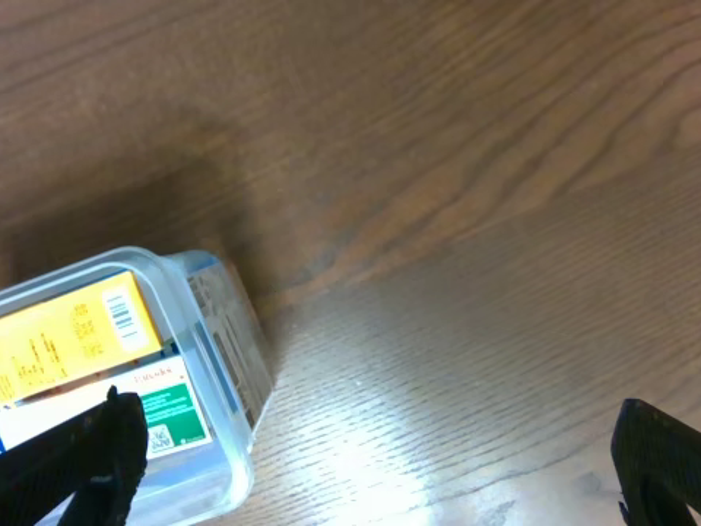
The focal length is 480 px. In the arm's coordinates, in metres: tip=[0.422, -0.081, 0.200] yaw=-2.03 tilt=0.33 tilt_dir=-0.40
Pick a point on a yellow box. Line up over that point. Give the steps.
Yellow box: pixel (76, 335)
Where the gripper would land: (386, 283)
Offset right in the picture: about -0.144 m
Offset up in the picture: about -0.013 m
Picture right, in the arm's axes = (cos(yaw), sin(yaw)) = (cos(-2.03), sin(-2.03)) = (-0.443, -0.896)
Picture up, in the arm's axes = (-sin(yaw), cos(yaw)) = (0.896, -0.443)
Move = offset right * picture right + offset up * picture up = -0.144 * (-0.443, -0.896) + (-0.013) * (0.896, -0.443) = (0.052, 0.135) m
Goal = tip + move = (0.422, -0.081) + (0.052, 0.135) = (0.474, 0.054) m
Length of the move = sqrt(0.052^2 + 0.135^2) = 0.145 m
Already lined up (within 0.02 m)? 0.145 >= 0.02, so no
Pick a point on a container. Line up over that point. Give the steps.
Container: pixel (196, 484)
Where the gripper would land: (386, 283)
Offset right in the picture: about -0.101 m
Offset up in the picture: about -0.102 m
Picture right, in the arm's axes = (cos(yaw), sin(yaw)) = (cos(-2.03), sin(-2.03)) = (-0.443, -0.896)
Picture up, in the arm's axes = (-sin(yaw), cos(yaw)) = (0.896, -0.443)
Move = offset right * picture right + offset up * picture up = -0.101 * (-0.443, -0.896) + (-0.102) * (0.896, -0.443) = (-0.047, 0.136) m
Goal = tip + move = (0.422, -0.081) + (-0.047, 0.136) = (0.375, 0.055) m
Length of the move = sqrt((-0.047)^2 + 0.136^2) = 0.144 m
Already lined up (within 0.02 m)? 0.144 >= 0.02, so no
